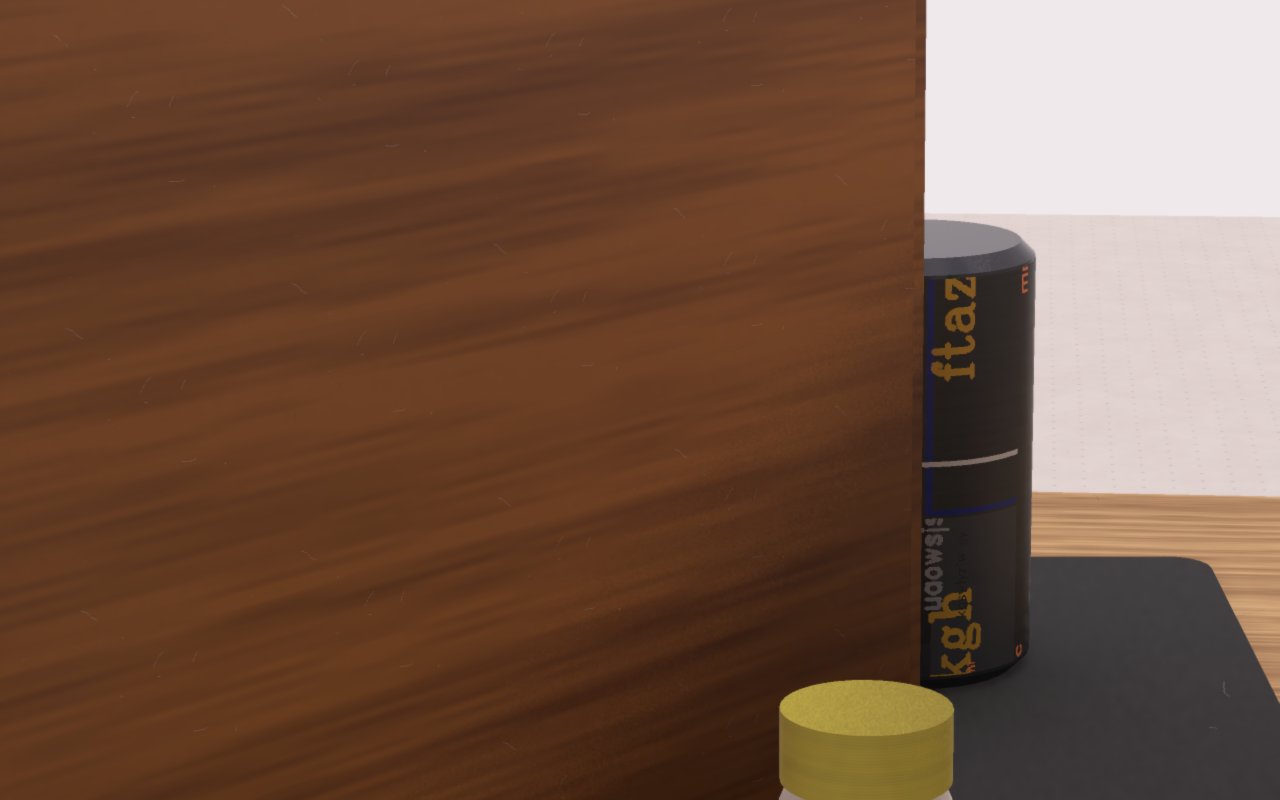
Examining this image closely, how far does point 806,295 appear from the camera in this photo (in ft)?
2.604

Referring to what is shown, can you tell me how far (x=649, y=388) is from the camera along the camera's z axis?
0.759 metres

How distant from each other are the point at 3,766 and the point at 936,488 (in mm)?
346

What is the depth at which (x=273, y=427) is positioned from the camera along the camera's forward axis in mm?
680

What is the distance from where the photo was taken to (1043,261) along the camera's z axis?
5.044 metres

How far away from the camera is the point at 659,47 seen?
744 mm

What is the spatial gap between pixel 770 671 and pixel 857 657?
1.27 inches

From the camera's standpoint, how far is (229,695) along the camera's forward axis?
0.683 m

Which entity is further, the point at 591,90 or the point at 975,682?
the point at 975,682

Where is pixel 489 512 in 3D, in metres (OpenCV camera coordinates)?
(-0.032, 0.024, 0.729)

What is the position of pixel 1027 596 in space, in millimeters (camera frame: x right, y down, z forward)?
(109, 55, 952)

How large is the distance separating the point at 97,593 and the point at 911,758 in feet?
0.571

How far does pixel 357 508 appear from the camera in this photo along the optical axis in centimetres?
70.0

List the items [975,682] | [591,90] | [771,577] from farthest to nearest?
1. [975,682]
2. [771,577]
3. [591,90]

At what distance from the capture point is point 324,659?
70.0cm

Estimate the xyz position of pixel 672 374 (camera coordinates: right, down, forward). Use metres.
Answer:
(0.007, -0.006, 0.764)

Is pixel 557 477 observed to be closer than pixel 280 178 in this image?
No

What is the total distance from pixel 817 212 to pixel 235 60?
181mm

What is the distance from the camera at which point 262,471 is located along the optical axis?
0.680 m

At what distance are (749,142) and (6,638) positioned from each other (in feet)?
0.726

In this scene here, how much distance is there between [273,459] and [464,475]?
0.054 m

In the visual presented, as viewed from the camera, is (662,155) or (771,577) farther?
(771,577)

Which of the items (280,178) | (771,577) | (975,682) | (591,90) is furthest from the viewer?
(975,682)
